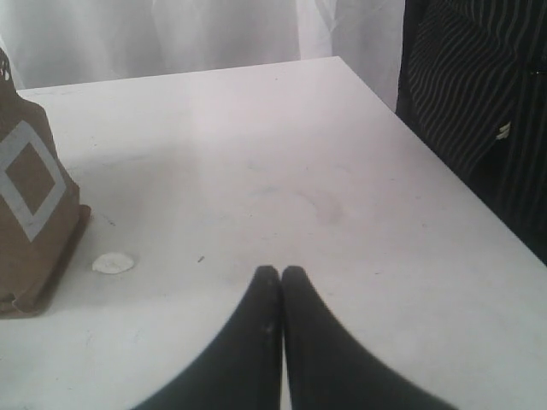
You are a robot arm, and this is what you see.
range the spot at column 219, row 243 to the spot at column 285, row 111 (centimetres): 26.0
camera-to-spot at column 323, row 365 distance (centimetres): 7.1
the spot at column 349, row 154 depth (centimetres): 47.5
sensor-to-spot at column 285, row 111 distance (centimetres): 56.8
